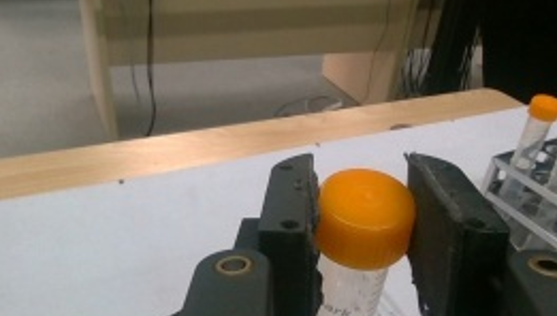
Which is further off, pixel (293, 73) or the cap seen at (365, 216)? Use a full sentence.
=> In this photo, of pixel (293, 73) and the cap seen at (365, 216), the more distant one is pixel (293, 73).
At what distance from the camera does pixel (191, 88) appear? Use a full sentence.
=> Along the camera's viewing axis, pixel (191, 88) is 2.25 m out.
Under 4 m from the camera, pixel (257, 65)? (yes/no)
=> yes
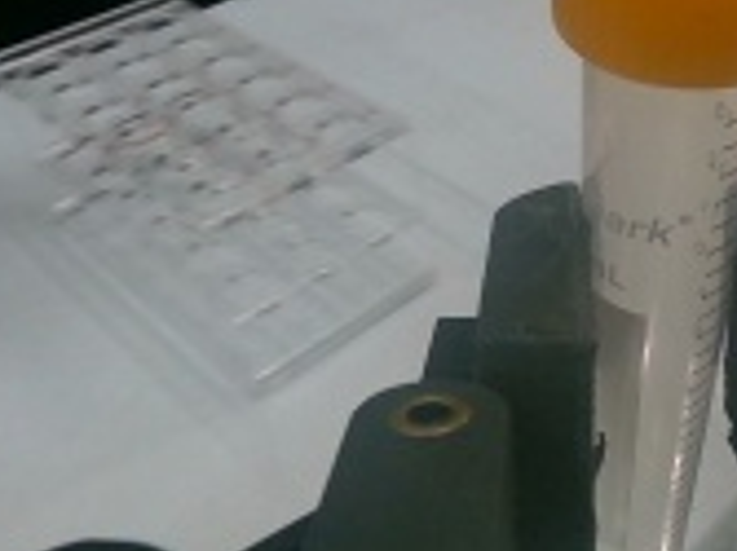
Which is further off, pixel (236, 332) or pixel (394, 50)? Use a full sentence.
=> In this photo, of pixel (236, 332) and pixel (394, 50), the more distant one is pixel (394, 50).
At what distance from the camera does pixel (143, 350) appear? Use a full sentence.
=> Along the camera's viewing axis, pixel (143, 350) is 0.37 m out.
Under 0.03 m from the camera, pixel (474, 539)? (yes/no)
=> no
